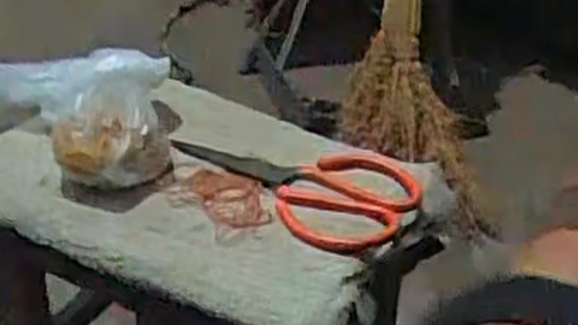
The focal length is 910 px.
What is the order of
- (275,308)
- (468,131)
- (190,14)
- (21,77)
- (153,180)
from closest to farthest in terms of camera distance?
(275,308), (153,180), (21,77), (468,131), (190,14)

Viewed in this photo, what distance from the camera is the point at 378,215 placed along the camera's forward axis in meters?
0.640

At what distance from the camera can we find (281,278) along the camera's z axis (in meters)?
0.605

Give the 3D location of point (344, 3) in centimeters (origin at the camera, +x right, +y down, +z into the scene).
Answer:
(7.2, -20.3, 115.5)

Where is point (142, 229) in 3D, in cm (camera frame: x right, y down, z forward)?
(-10.1, 4.6, 63.7)

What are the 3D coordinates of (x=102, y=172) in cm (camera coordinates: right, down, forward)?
(-13.1, 0.7, 65.0)

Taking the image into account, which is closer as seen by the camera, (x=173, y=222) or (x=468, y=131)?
(x=173, y=222)

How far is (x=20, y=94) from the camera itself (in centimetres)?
73.5

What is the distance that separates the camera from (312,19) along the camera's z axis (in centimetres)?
119.9

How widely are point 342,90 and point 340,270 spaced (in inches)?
30.68

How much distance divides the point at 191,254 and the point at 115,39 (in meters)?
1.188

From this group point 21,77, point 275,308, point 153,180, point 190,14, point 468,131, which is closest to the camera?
point 275,308

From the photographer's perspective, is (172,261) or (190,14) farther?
(190,14)

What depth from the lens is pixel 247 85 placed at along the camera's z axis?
135.8cm

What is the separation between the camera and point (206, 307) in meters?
0.594

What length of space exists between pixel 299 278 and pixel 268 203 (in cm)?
7.1

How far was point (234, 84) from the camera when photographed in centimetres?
136.7

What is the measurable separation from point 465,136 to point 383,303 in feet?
2.014

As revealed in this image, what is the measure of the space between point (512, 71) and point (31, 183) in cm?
74.0

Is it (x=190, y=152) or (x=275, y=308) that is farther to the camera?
(x=190, y=152)

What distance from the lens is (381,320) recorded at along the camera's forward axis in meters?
0.597

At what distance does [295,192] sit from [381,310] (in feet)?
0.371

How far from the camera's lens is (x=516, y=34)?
4.218 ft
